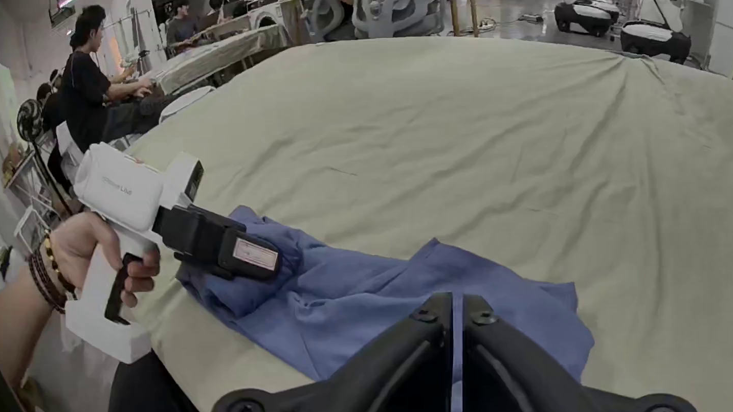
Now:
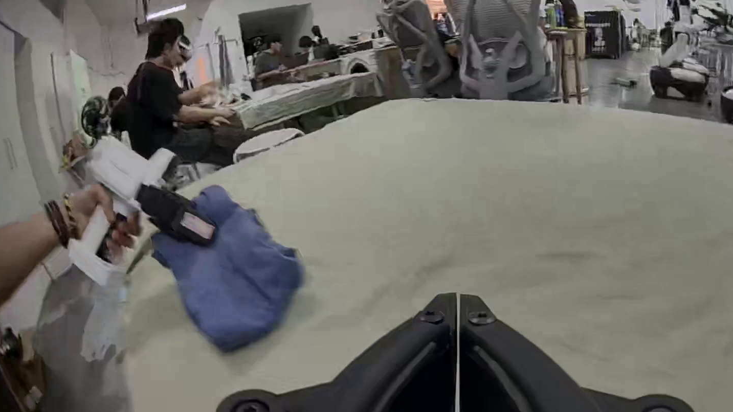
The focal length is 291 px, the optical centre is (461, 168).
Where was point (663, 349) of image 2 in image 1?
[395, 174]
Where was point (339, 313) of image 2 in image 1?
[227, 179]
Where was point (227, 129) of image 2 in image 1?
[150, 98]
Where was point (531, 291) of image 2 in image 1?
[330, 150]
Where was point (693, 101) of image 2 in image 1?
[596, 36]
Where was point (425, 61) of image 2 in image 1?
[320, 10]
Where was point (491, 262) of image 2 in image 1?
[314, 139]
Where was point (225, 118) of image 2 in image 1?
[148, 88]
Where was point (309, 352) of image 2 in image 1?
[209, 201]
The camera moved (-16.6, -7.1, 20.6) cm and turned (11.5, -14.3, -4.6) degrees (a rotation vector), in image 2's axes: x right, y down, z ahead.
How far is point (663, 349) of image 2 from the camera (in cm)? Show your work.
Same point in image 1: (395, 174)
Lens distortion: too large to triangulate
Estimated depth ≈ 17.7 cm
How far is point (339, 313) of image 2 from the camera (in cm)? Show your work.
Same point in image 1: (227, 179)
Lens distortion: too large to triangulate
Estimated depth ≈ 25.8 cm
